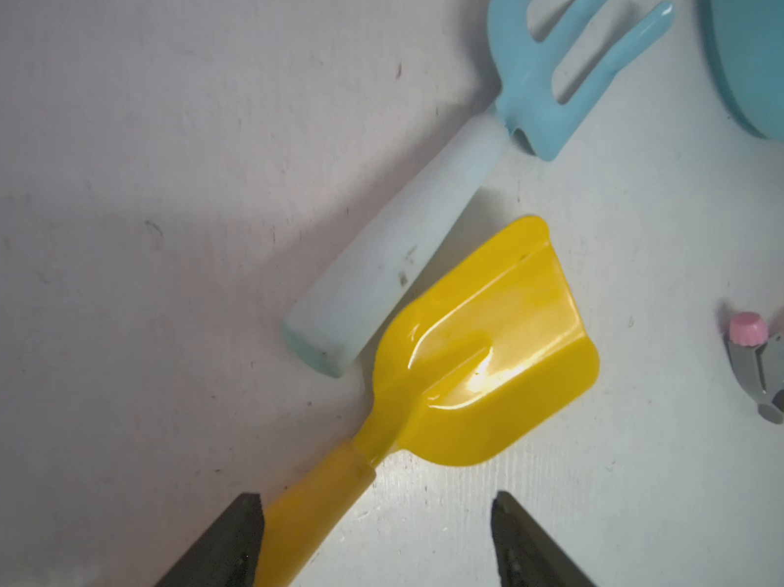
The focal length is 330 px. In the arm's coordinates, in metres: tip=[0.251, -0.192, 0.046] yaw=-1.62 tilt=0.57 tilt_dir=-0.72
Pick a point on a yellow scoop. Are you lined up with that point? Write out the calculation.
Yellow scoop: pixel (485, 366)
Where the gripper would land: (335, 469)
Error right in the picture ≈ 0.056 m
Error up in the picture ≈ 0.031 m
Picture right, in the arm's axes = (cos(yaw), sin(yaw)) = (cos(-1.62), sin(-1.62)) = (-0.049, -0.999)
Picture up, in the arm's axes = (-sin(yaw), cos(yaw)) = (0.999, -0.049)
Move = error right × picture right + error up × picture up = 0.056 × (-0.049, -0.999) + 0.031 × (0.999, -0.049) = (0.028, -0.057) m
Target = tip + move = (0.251, -0.192) + (0.028, -0.057) = (0.279, -0.249) m
Length of the move = √(0.028² + (-0.057)²) = 0.064 m
Lined up (within 0.02 m)? 0.064 ≥ 0.02, so no
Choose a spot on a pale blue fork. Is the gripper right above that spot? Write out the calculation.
Pale blue fork: pixel (394, 253)
Where the gripper would land: (335, 469)
Error right in the picture ≈ 0.018 m
Error up in the picture ≈ 0.067 m
Picture right, in the arm's axes = (cos(yaw), sin(yaw)) = (cos(-1.62), sin(-1.62)) = (-0.049, -0.999)
Picture up, in the arm's axes = (-sin(yaw), cos(yaw)) = (0.999, -0.049)
Move = error right × picture right + error up × picture up = 0.018 × (-0.049, -0.999) + 0.067 × (0.999, -0.049) = (0.066, -0.021) m
Target = tip + move = (0.251, -0.192) + (0.066, -0.021) = (0.317, -0.213) m
Length of the move = √(0.066² + (-0.021)²) = 0.069 m
Lined up (within 0.02 m)? 0.069 ≥ 0.02, so no
